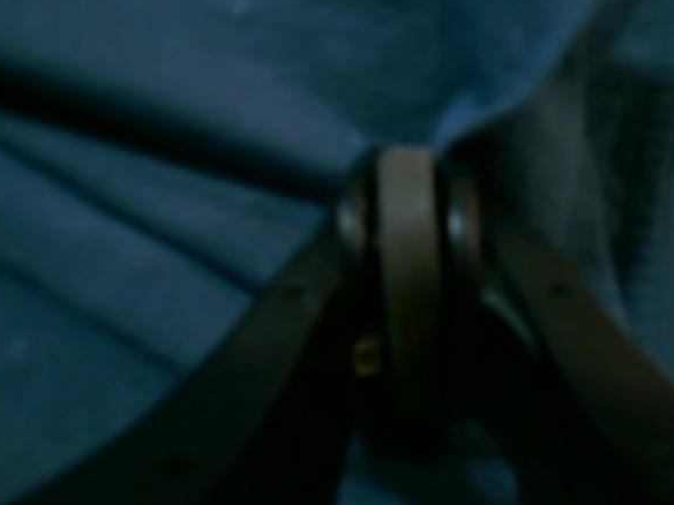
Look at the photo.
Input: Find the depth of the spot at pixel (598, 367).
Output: Somewhere near 6.6 centimeters.
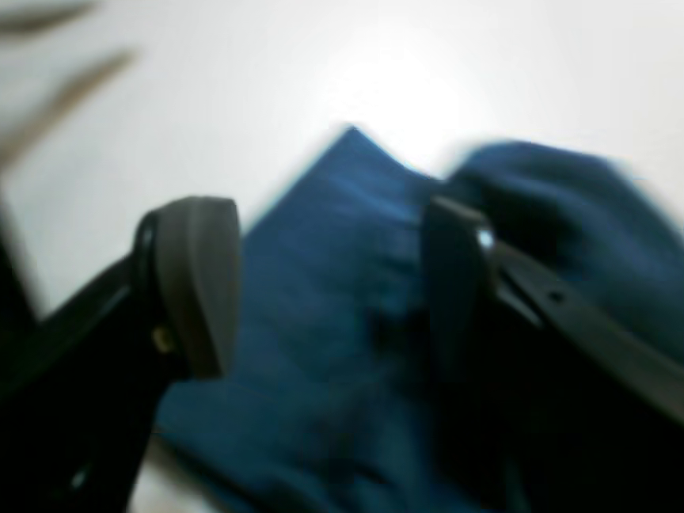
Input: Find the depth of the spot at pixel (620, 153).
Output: Somewhere near 26.1 centimeters.
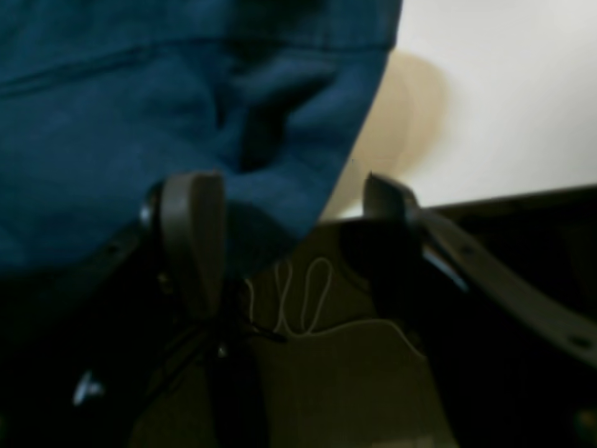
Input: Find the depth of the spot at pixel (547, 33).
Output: Somewhere near 14.5 centimeters.
